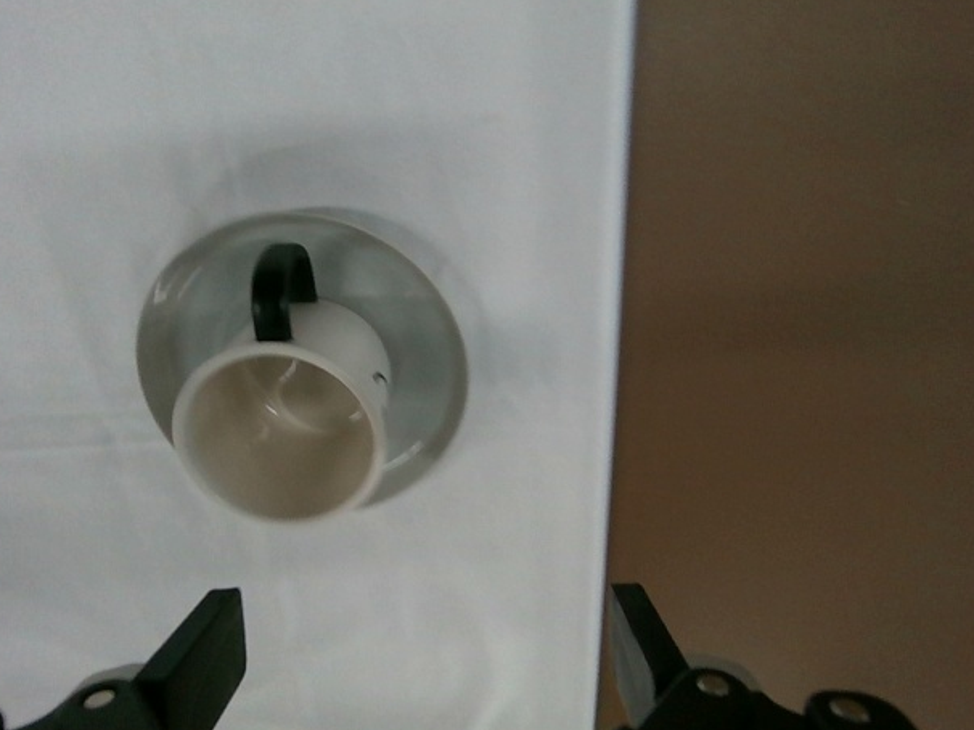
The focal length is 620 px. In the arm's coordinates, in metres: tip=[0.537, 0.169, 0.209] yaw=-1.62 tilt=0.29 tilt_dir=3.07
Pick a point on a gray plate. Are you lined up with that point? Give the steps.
Gray plate: at (418, 323)
Going straight down, the gripper lands at: (446, 336)
Offset right in the image: about -0.015 m
Offset up in the image: about 0.007 m
Image right, in the arm's axes = (cos(yaw), sin(yaw)) = (cos(-1.62), sin(-1.62)) = (-0.049, -0.999)
Image up, in the arm's axes = (-sin(yaw), cos(yaw)) = (0.999, -0.049)
Move = offset right * image right + offset up * image up = -0.015 * (-0.049, -0.999) + 0.007 * (0.999, -0.049) = (0.008, 0.015) m
New position = tip + move = (0.537, 0.169) + (0.008, 0.015) = (0.545, 0.184) m
Distance to move = sqrt(0.008^2 + 0.015^2) = 0.017 m
Lined up (within 0.02 m)? 0.017 < 0.02, so yes
